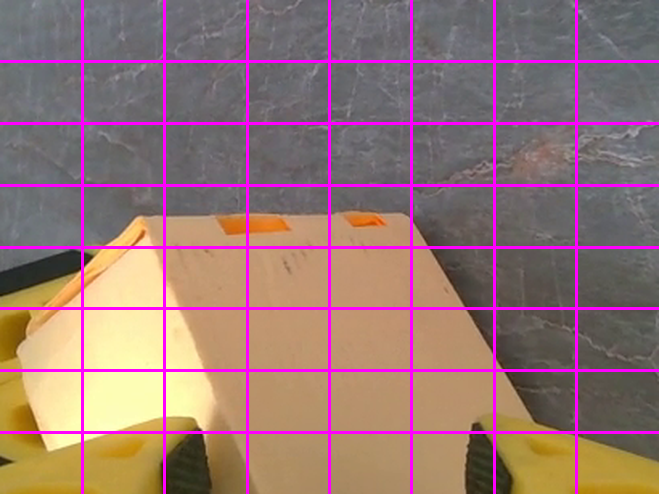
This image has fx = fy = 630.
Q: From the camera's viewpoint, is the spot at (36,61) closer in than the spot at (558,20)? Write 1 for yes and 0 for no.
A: 0
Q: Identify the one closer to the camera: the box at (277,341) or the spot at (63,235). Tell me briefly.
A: It's the box at (277,341).
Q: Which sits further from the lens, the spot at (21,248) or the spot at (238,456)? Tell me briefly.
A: The spot at (21,248) is the farther one.
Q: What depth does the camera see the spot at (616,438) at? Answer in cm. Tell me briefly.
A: About 16.8 cm.
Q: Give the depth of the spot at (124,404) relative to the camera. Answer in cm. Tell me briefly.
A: Maybe 11.3 cm.
